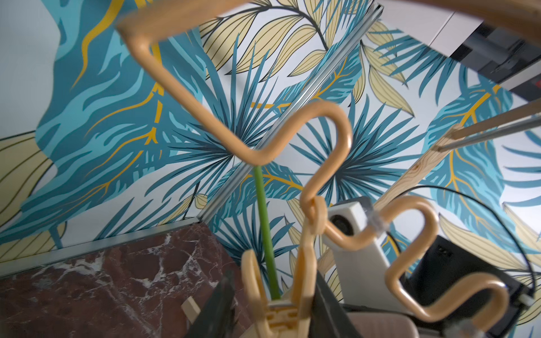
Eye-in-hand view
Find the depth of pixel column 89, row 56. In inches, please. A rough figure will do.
The camera is separated from pixel column 89, row 56 by 8 inches.
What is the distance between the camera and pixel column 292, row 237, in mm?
Along the camera's viewing axis, pixel column 292, row 237 is 671 millimeters out.
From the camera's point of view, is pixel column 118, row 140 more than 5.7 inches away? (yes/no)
Yes.
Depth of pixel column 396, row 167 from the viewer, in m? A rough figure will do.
Measured from the camera, pixel column 396, row 167 is 0.60 meters away.
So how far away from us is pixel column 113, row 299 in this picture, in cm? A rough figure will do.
Pixel column 113, row 299 sits 33 centimeters from the camera.
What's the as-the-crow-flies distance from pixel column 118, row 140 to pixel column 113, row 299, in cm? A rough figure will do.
The actual distance between pixel column 118, row 140 and pixel column 113, row 299 is close to 26 centimeters.
